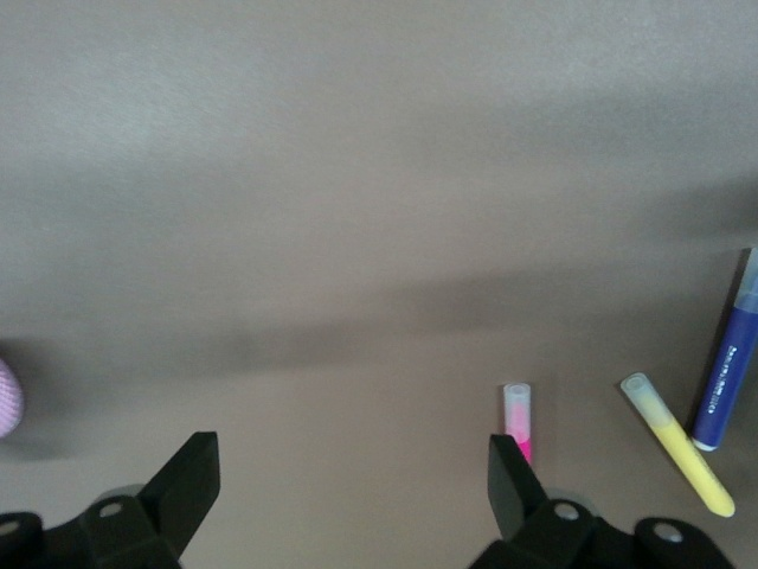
To stack the pink marker near <516, 394> on top of the blue marker near <740, 334>, which way across the picture must the pink marker near <516, 394> be moved, right or left?
Right

Would a gripper moving from the blue marker near <740, 334> to the pink marker near <516, 394> need to go leftward in the frame?
Yes

